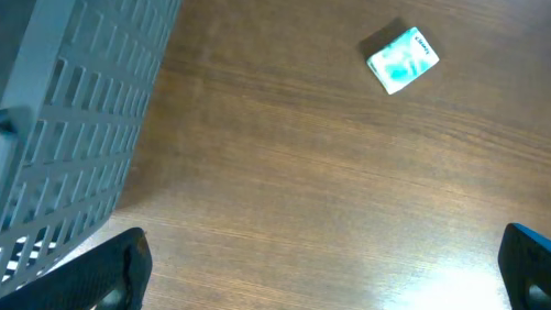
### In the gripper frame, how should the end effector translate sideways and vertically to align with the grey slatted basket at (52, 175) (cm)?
left by 18.5 cm, down by 6.6 cm

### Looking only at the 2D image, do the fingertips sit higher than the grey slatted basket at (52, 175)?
no

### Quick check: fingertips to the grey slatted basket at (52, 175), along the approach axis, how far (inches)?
roughly 4.9 in

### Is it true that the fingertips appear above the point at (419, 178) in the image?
no

